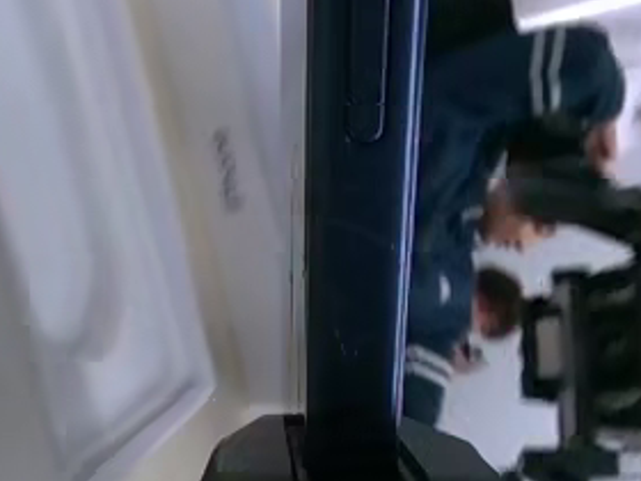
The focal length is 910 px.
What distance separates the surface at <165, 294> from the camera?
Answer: 26.1 centimetres
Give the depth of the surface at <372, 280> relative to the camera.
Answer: 7.8 centimetres
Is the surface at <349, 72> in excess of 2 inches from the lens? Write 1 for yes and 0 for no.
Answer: 1
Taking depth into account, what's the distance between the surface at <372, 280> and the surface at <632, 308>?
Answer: 22.6 centimetres
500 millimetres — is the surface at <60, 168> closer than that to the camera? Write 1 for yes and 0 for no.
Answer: 1
